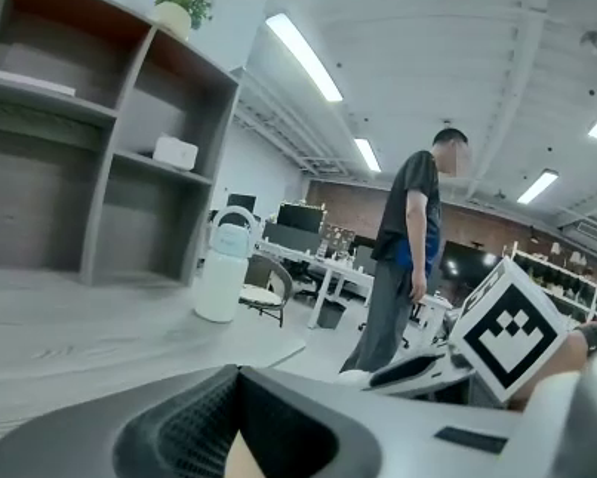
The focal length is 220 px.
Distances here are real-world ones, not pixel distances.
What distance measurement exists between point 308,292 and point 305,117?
8.755 feet

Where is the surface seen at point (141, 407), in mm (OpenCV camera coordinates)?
(-49, 58, 50)

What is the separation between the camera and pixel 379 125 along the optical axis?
10.251ft

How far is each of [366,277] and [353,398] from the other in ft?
6.831

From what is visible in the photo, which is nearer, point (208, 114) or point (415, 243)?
point (208, 114)

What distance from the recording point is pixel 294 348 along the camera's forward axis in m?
0.379

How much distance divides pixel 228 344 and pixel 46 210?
45.4 cm

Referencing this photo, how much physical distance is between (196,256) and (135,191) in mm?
221

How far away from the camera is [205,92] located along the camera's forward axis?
52.7 cm

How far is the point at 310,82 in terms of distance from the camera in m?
2.491

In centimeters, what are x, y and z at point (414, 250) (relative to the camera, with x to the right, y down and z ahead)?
(52.0, 4.6, 101.5)

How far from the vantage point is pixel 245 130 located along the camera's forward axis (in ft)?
11.853

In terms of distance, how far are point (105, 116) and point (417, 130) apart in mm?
3577

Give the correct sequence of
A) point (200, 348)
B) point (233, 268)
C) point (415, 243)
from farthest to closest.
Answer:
1. point (415, 243)
2. point (233, 268)
3. point (200, 348)

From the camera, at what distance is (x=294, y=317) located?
7.989 feet

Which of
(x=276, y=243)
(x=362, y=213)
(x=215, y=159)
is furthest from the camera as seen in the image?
(x=362, y=213)

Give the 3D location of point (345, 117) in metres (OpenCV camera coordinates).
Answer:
(0.714, -1.675, 3.061)

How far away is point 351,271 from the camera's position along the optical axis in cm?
214.3

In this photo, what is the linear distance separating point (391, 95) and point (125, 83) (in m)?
2.892

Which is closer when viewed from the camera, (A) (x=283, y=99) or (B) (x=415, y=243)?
(B) (x=415, y=243)

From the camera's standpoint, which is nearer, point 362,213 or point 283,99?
point 283,99

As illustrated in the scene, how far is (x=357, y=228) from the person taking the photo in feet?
15.826

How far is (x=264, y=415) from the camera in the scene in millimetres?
79
